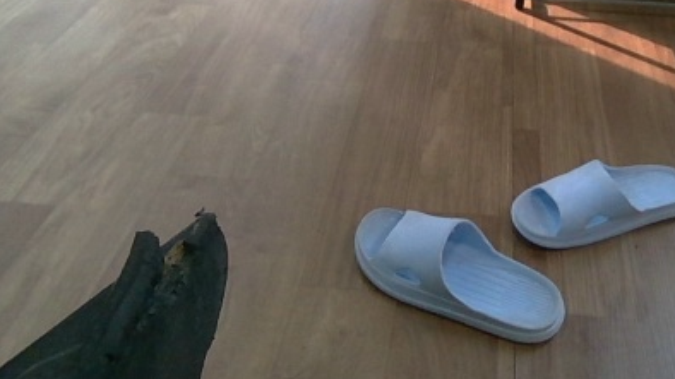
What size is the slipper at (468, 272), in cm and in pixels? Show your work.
Real size ≈ 24.3 cm
Endpoints: (357, 233), (564, 307)
Size in the image = √((564 − 357)² + (307 − 233)²) = 220 px
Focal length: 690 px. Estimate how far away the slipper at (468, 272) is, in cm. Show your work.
Depth = focal length × real size / size in the image = 690 × 24.3 / 220 = 76.2 cm
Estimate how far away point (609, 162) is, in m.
0.900
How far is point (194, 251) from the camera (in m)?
0.088
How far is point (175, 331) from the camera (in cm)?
8.3
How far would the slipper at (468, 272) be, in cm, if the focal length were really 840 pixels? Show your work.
Depth = focal length × real size / size in the image = 840 × 24.3 / 220 = 92.8 cm
